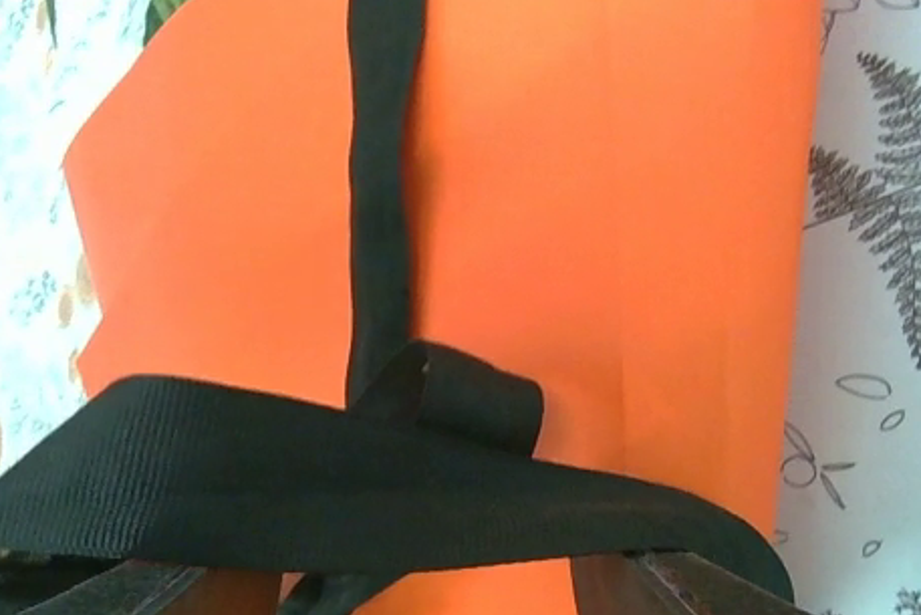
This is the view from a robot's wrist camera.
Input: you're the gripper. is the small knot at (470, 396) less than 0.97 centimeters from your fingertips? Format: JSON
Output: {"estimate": false}
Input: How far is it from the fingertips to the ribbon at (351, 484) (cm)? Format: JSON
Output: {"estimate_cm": 3.9}
